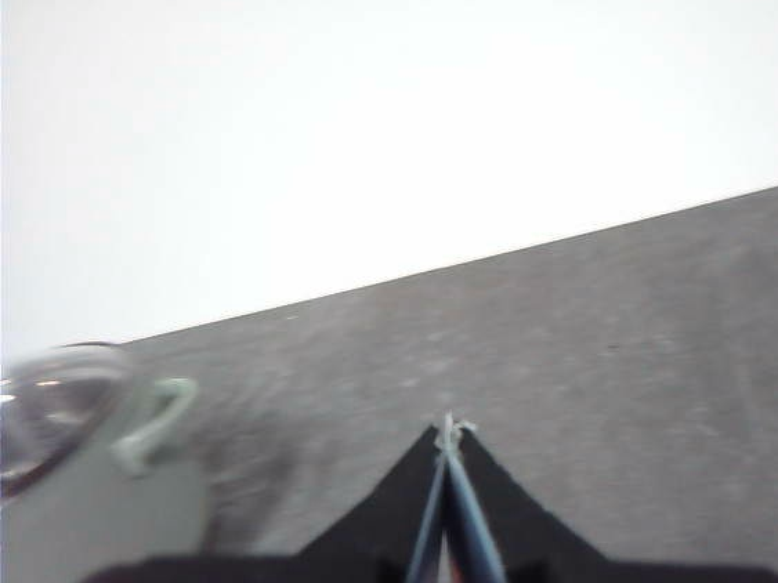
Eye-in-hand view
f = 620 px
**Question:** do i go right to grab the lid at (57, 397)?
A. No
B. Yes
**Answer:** A

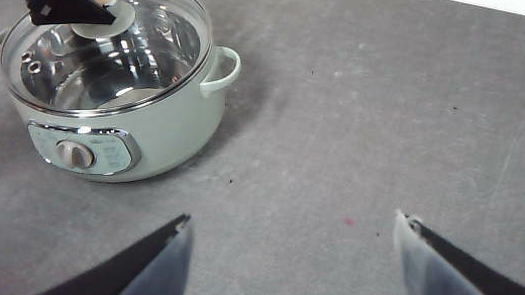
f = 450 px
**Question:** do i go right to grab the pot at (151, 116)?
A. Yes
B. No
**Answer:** B

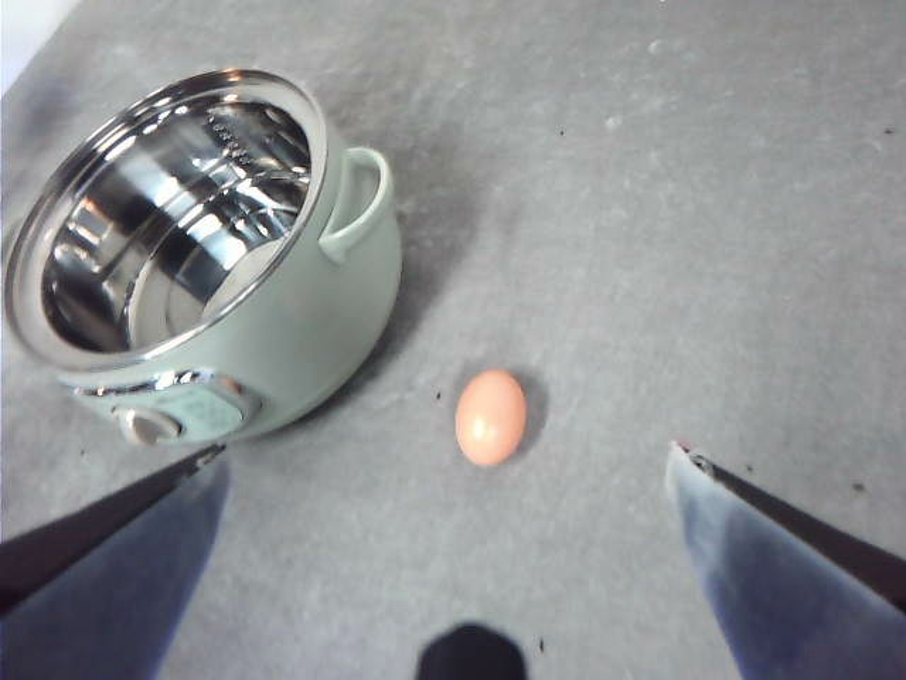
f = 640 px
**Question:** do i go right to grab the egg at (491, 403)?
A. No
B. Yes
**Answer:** B

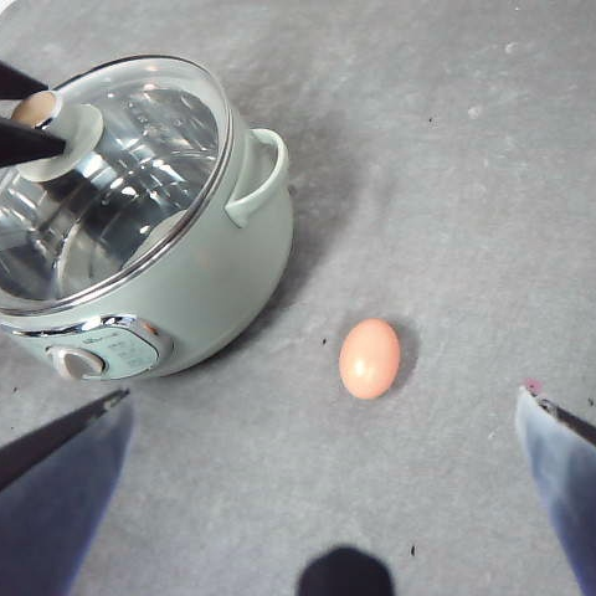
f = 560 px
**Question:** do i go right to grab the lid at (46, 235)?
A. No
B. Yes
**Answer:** A

